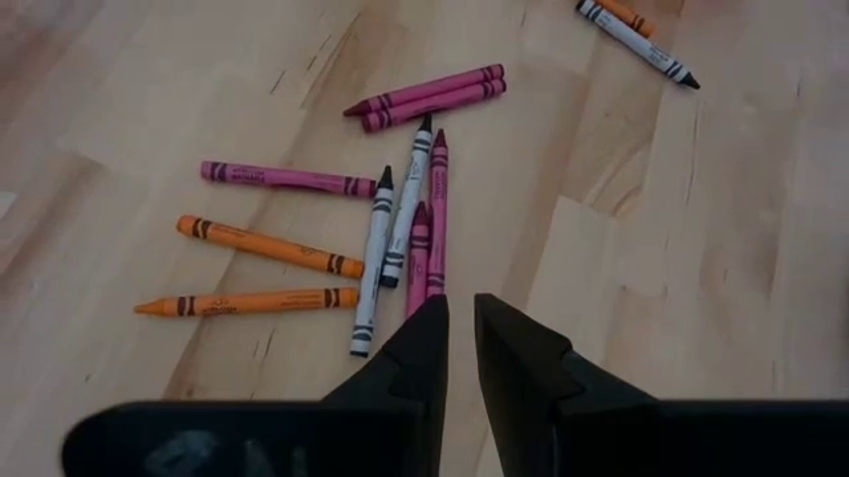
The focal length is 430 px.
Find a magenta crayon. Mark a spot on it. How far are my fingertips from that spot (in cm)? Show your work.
Where the fingertips would meet: at (467, 317), depth ≈ 11.0 cm
Magenta crayon: at (487, 73), depth ≈ 23.5 cm
Forward = object depth - fingertip depth = 23.5 - 11.0 = 12.5 cm
Right of the fingertips ≈ 2.3 cm
Down from the fingertips ≈ -11.2 cm
Distance = sqrt(forward^2 + right^2 + down^2) = sqrt(12.5^2 + 2.3^2 + (-11.2)^2) = 16.9 cm
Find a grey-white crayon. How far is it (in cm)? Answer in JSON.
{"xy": [395, 252], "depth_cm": 20.2}
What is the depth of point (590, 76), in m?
0.256
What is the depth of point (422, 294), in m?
0.202
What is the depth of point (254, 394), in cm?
18.3
